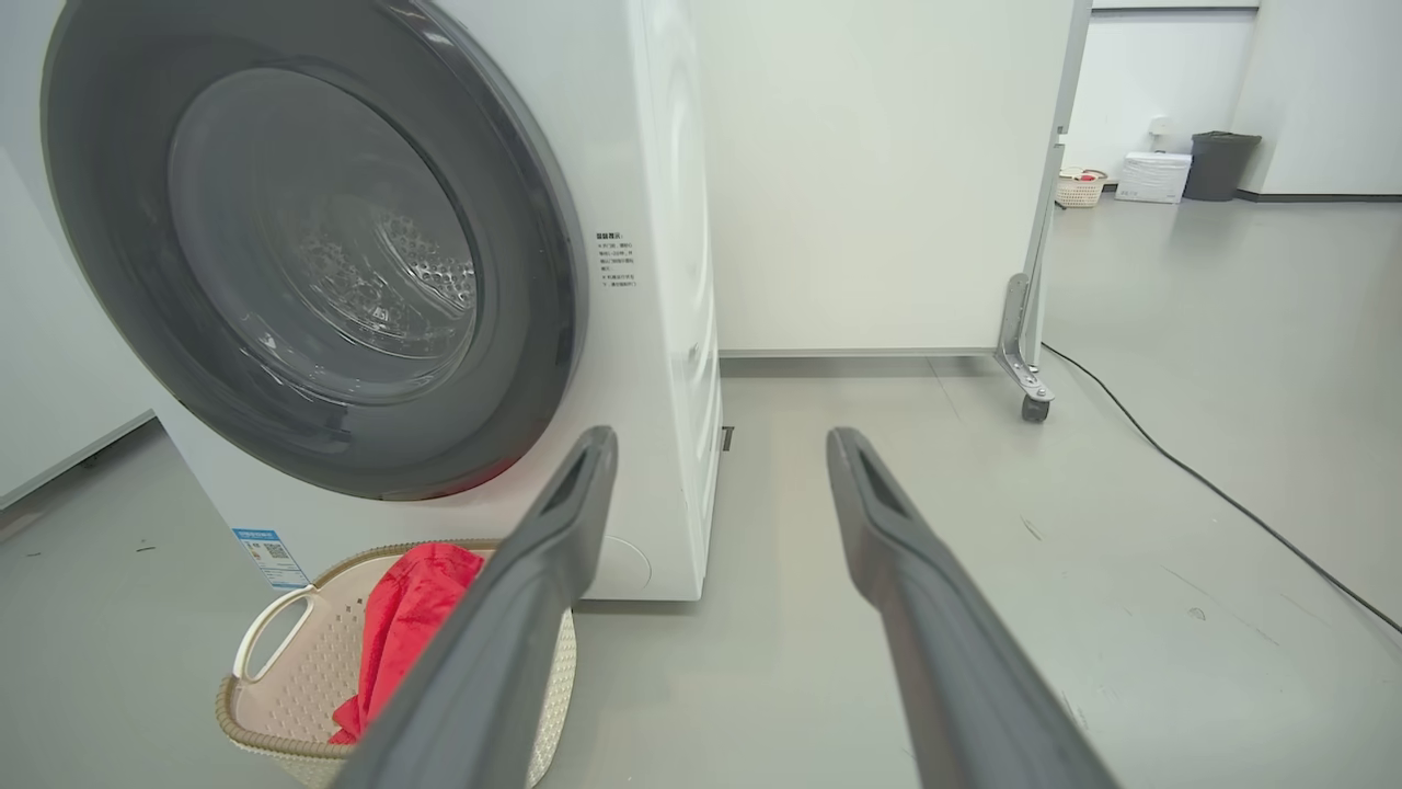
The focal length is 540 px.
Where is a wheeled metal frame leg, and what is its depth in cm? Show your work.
Pixel: (1010, 357)
Edges: (1007, 290), (1034, 421)
Apparent size = √((1034 − 1007)² + (421 − 290)²) = 134 px
True size ≈ 26.6 cm
Depth = focal length × true size ÷ apparent size = 540 × 26.6 ÷ 134 = 107.2 cm
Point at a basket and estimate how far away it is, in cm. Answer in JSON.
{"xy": [275, 705], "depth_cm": 48.2}
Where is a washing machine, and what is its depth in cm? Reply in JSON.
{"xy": [377, 184], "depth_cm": 45.2}
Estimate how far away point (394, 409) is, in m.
0.54
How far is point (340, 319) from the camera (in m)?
0.55
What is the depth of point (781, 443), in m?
1.01
